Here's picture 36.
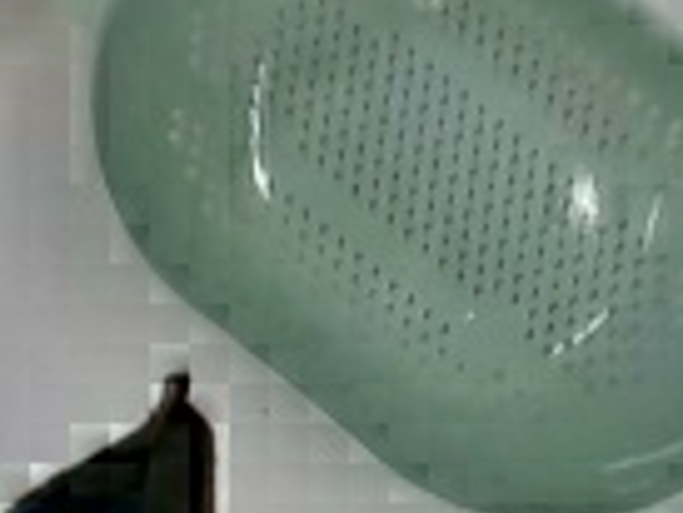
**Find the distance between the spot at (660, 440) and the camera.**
Approx. 21.2 in

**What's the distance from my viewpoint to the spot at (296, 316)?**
Approx. 20.9 in

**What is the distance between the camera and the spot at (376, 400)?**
Approx. 21.1 in

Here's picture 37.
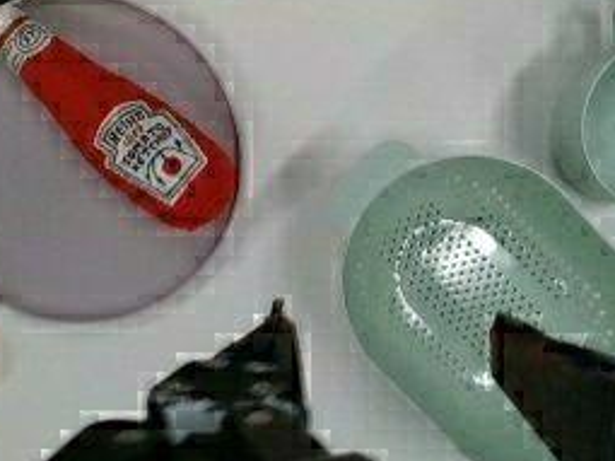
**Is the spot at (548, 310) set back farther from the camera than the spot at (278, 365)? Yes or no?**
Yes

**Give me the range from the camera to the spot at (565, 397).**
Approx. 6.0 in

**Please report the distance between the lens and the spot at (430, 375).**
Approx. 21.7 in

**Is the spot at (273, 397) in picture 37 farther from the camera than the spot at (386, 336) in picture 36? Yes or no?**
No

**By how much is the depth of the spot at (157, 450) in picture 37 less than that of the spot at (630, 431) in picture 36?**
17.2 in

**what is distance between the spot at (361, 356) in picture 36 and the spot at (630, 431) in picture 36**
Approx. 3.8 in

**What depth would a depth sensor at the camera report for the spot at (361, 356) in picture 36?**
Approx. 21.0 in

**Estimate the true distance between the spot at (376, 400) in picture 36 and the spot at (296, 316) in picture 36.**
Approx. 1.6 in

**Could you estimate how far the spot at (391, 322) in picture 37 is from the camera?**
Approx. 21.7 in

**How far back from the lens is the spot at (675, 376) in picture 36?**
Approx. 21.3 in

